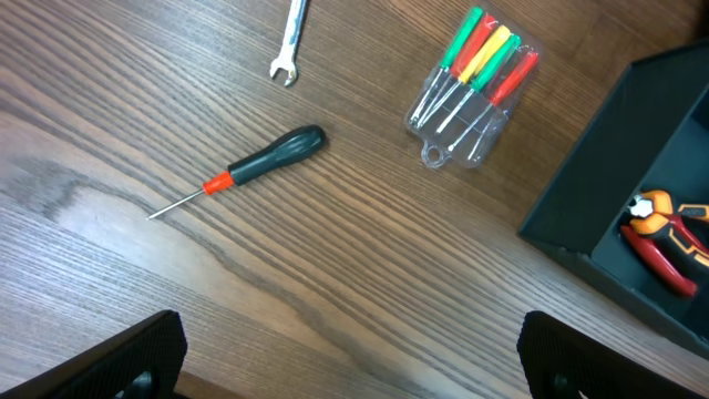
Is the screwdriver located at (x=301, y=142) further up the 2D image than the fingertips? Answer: Yes.
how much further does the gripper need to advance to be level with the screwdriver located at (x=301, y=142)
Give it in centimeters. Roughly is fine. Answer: 19cm.
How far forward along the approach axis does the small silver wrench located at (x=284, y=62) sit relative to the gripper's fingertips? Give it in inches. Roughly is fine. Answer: 9in.
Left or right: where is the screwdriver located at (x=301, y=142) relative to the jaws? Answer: Left.
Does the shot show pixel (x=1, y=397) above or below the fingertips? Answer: Below.
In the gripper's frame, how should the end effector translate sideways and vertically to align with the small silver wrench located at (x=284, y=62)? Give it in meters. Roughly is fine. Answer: Left 0.05m, up 0.05m.
